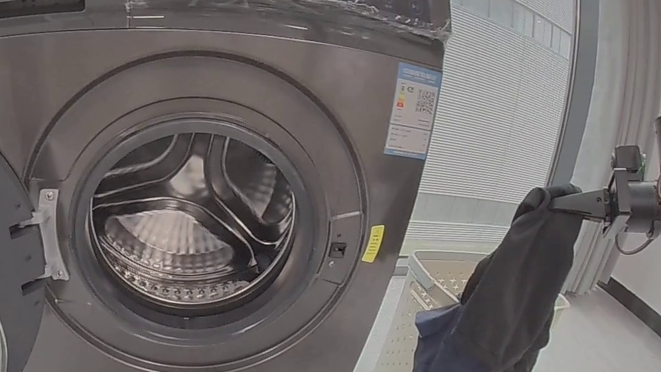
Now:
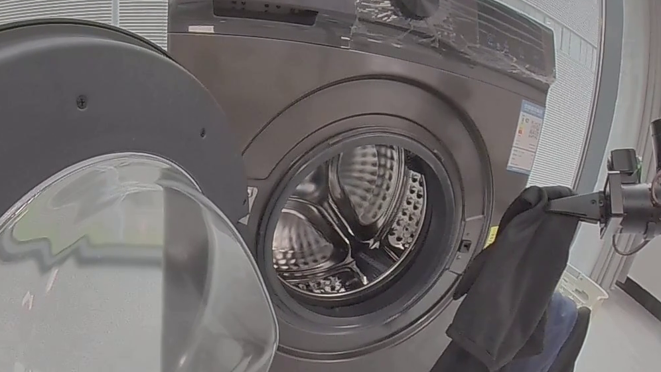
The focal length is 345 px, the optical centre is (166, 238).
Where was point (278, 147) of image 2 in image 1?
[71, 145]
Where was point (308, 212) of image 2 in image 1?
[195, 212]
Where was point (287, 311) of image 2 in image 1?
[122, 319]
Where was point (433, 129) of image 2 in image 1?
[264, 109]
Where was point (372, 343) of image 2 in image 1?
[237, 359]
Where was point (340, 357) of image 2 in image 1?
out of view
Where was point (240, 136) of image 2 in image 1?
[29, 137]
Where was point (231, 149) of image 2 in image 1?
out of view
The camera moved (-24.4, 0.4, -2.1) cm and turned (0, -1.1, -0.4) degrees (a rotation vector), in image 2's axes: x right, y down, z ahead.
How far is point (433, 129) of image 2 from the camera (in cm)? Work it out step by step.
Match in image 1: (264, 109)
Lens distortion: too large to triangulate
Estimated depth: about 38.4 cm
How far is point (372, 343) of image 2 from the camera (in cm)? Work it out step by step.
Match in image 1: (237, 359)
Lens distortion: too large to triangulate
Estimated depth: about 54.0 cm
